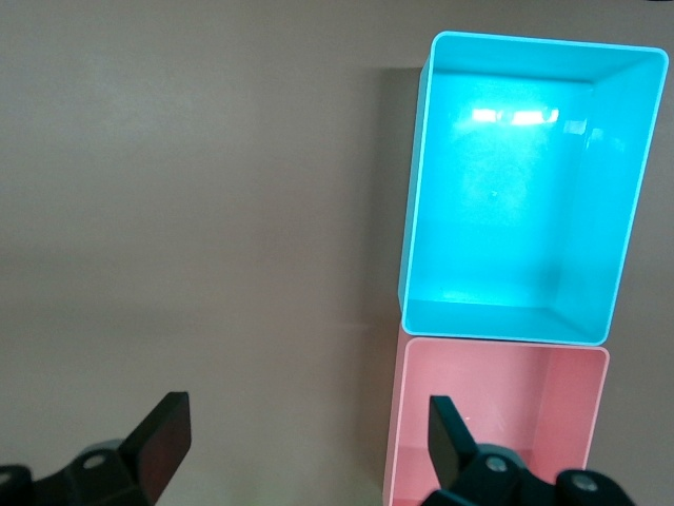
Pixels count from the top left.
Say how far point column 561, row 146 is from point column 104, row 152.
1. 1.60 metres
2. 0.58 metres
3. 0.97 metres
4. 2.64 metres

2. 0.58 metres

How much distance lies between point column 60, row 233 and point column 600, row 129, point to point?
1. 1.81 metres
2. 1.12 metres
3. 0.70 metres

3. 0.70 metres

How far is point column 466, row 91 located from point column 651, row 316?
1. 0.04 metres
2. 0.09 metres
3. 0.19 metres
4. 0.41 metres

4. 0.41 metres

